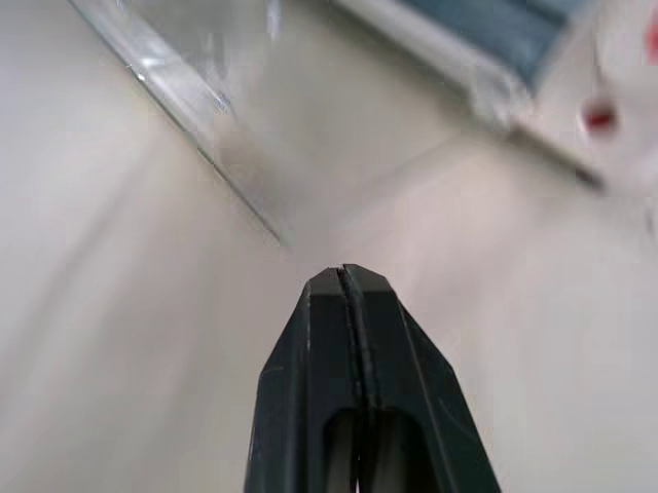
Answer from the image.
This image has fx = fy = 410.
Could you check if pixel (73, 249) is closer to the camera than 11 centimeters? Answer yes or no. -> No
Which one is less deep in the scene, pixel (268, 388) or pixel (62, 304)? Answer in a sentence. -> Weighing pixel (268, 388) against pixel (62, 304) for camera distance, the nearer is pixel (268, 388).
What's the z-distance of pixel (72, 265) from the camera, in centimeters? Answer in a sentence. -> Pixel (72, 265) appears at a camera distance of 16 centimeters.
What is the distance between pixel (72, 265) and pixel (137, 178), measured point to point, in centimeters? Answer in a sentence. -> distance from pixel (72, 265) to pixel (137, 178) is roughly 5 centimeters
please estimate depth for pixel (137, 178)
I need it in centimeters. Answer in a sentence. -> Relative to the camera, pixel (137, 178) sits at a depth of 19 centimeters.
